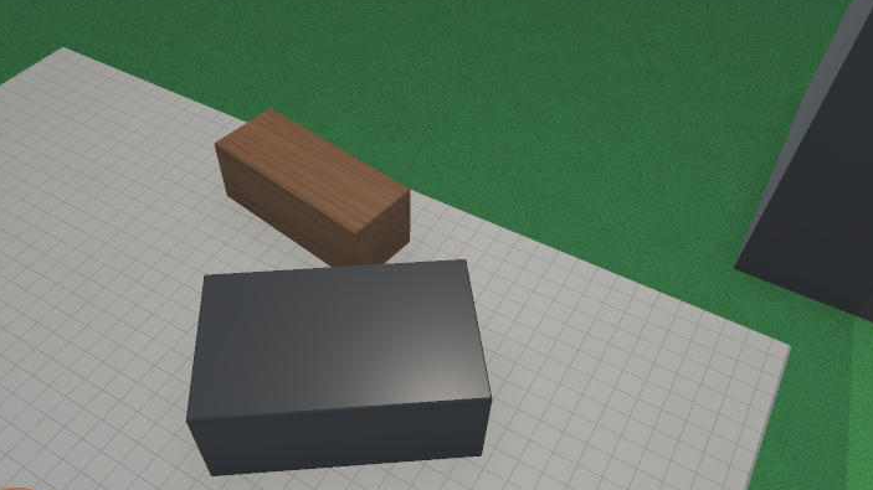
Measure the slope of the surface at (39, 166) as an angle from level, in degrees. 0
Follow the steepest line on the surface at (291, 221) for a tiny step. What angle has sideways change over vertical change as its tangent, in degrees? 0
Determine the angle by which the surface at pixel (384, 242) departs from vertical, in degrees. 0
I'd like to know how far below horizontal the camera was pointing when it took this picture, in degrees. 47
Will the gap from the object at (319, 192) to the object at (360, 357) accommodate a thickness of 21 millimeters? Yes.
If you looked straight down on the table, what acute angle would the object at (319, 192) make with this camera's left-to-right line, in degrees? 39
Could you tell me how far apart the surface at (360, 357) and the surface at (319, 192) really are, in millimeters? 135
